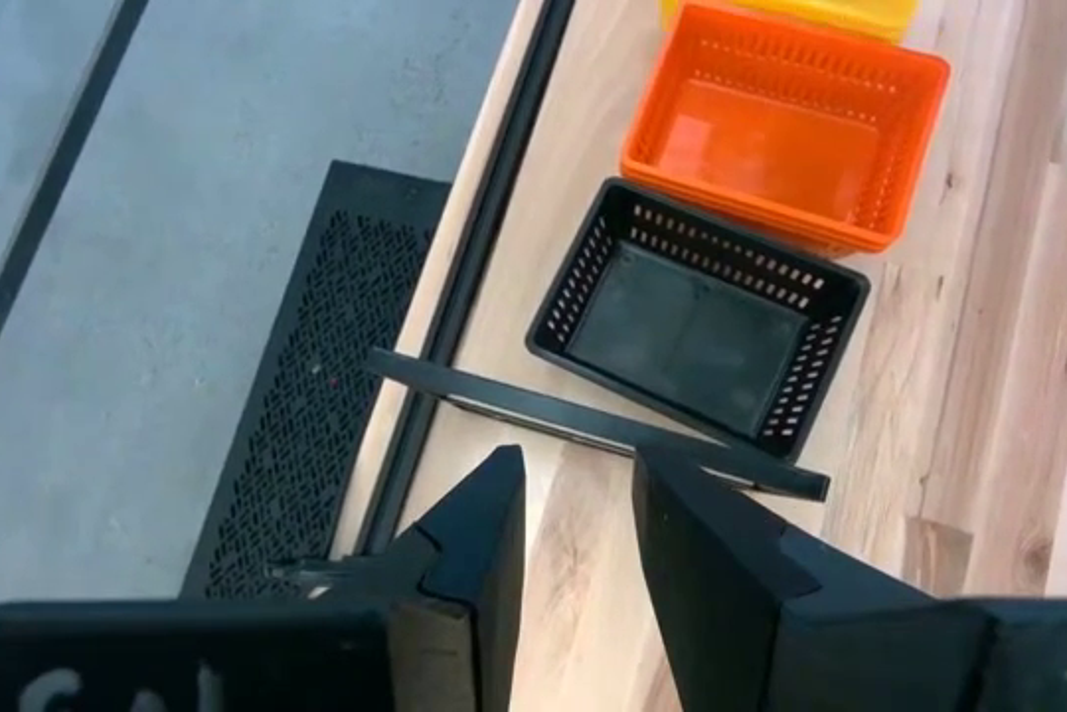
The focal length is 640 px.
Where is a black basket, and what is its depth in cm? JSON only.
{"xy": [694, 313], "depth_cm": 40.7}
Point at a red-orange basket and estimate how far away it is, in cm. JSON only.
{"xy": [785, 117], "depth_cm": 41.6}
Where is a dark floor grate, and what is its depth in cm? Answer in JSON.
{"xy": [378, 210], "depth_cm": 81.4}
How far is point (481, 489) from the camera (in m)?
0.086
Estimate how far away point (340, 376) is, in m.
0.778
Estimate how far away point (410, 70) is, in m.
1.533
